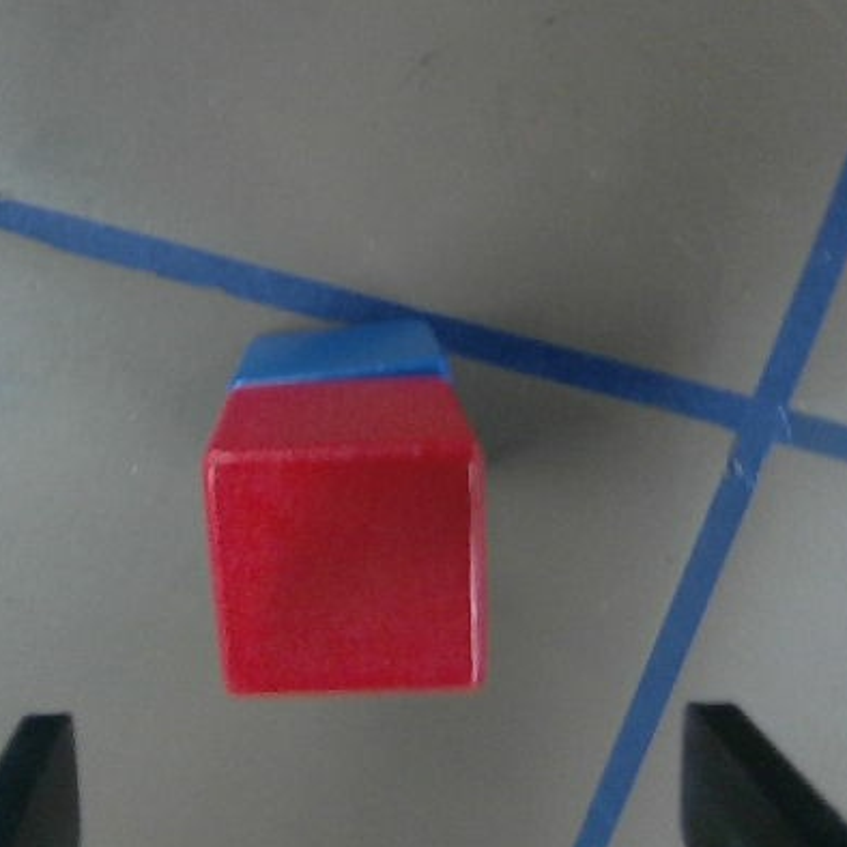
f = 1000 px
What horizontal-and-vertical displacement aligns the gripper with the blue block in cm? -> right by 0.8; up by 5.4
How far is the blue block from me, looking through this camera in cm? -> 23.4
